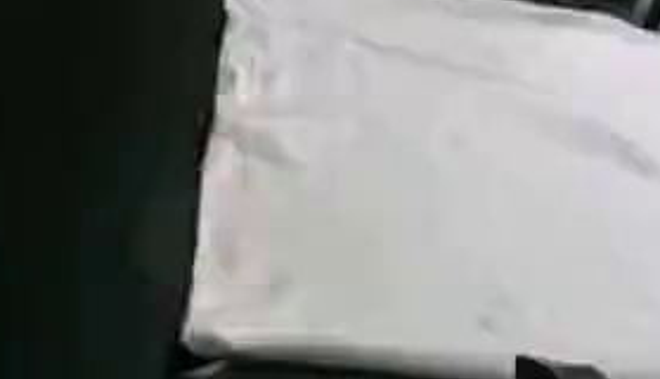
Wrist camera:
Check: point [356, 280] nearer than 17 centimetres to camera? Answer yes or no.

no

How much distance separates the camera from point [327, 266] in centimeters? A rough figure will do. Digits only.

34

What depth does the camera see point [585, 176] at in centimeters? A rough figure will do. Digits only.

43

